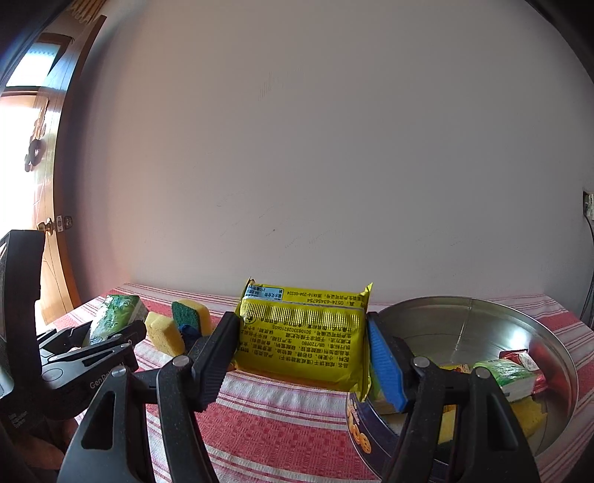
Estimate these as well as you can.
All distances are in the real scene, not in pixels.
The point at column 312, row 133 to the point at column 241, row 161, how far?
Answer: 13.8 centimeters
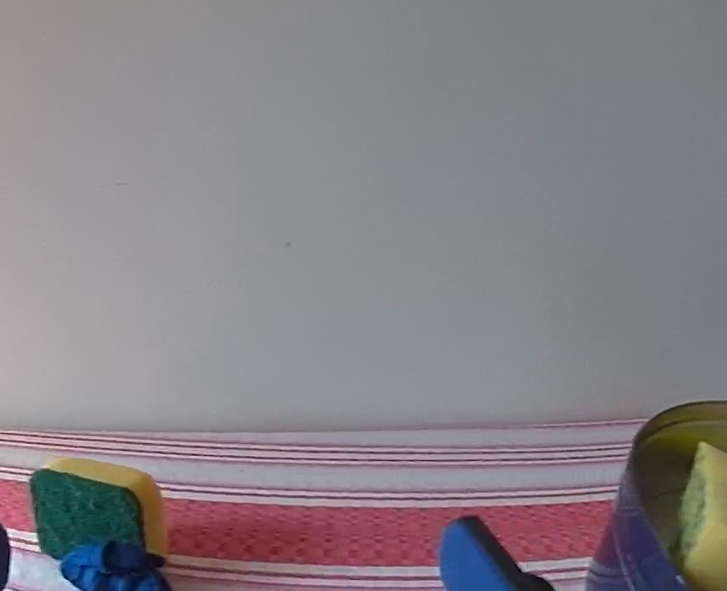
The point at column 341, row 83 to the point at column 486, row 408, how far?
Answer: 25.6 centimeters
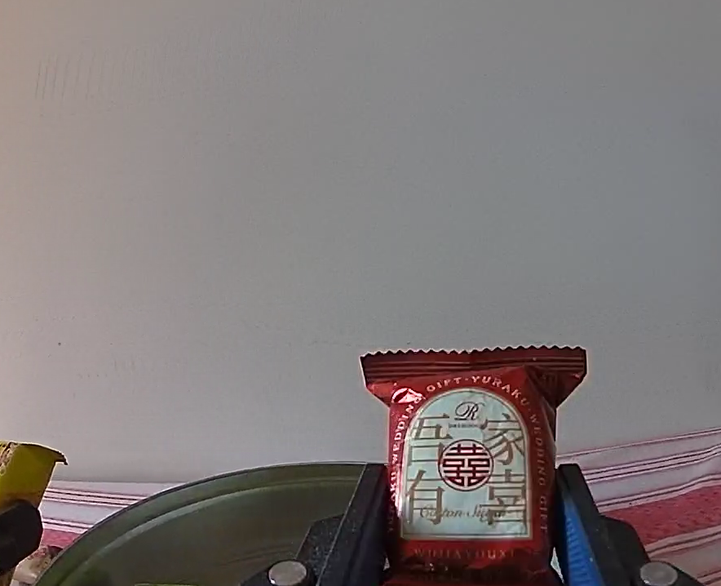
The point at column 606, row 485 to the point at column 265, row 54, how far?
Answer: 44.4 centimeters
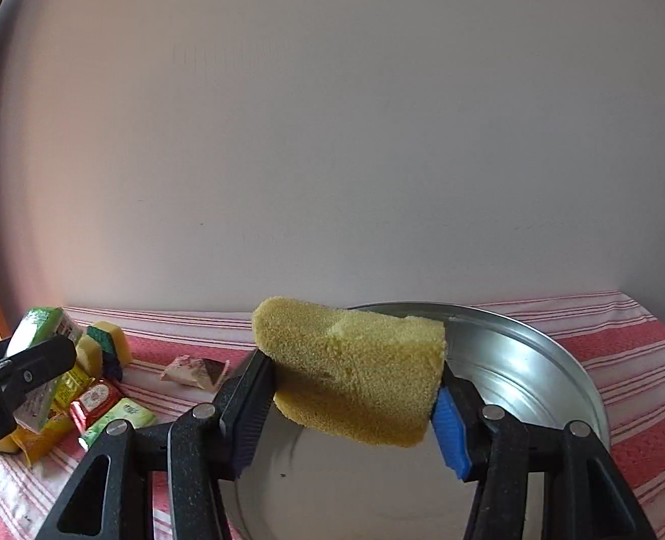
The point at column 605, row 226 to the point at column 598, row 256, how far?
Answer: 4.9 centimeters
